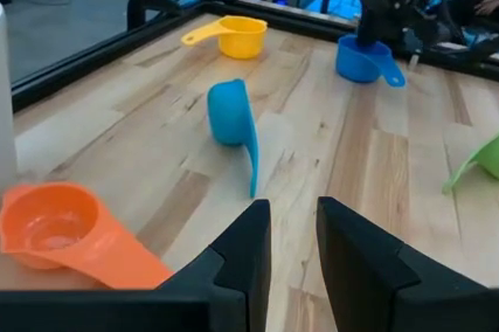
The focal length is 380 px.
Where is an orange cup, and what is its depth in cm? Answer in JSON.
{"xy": [61, 230], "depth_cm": 26.6}
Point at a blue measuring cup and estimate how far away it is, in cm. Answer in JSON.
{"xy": [365, 63], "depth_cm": 56.1}
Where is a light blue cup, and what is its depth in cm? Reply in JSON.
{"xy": [229, 111], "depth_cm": 36.3}
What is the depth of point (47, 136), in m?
0.367
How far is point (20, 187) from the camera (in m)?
0.260
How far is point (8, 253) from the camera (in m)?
0.224
